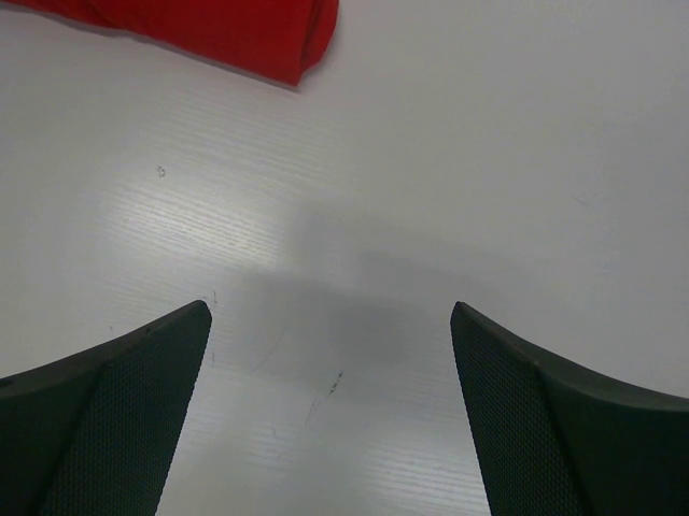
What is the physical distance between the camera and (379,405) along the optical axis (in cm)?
32.0

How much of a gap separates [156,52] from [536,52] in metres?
0.28

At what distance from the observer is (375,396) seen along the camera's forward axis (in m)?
0.32

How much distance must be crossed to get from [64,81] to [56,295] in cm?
14.8

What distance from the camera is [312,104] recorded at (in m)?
0.31

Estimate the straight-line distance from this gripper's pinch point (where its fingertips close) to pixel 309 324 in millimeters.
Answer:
167

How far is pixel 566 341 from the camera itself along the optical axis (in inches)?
13.25

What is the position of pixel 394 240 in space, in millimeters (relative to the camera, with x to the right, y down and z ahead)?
(37, -16, 318)

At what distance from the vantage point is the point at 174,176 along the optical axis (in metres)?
0.30

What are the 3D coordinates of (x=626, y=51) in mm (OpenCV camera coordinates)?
(226, -170, 336)

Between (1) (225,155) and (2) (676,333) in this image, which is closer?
(1) (225,155)

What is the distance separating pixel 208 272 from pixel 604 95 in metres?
0.34

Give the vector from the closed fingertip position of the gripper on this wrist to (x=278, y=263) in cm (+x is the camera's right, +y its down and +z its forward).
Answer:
(-4.2, -1.5, 15.9)

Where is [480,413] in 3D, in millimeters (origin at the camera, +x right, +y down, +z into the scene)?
(37, 41, 115)

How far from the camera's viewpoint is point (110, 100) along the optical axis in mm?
292

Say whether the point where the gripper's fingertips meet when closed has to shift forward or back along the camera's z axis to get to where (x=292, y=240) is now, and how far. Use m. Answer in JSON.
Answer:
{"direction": "forward", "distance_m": 0.160}

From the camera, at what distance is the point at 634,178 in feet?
1.11

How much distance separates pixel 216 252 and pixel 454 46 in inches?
9.30

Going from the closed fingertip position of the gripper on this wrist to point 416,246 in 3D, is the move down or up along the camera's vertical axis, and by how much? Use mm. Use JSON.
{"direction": "up", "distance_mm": 28}

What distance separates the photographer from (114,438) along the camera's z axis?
3.50 inches

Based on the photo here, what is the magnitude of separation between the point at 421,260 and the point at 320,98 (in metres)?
0.14

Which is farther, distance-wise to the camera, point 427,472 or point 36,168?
point 427,472

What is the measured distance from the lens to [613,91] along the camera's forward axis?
0.34 m

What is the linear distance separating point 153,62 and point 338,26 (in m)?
0.14
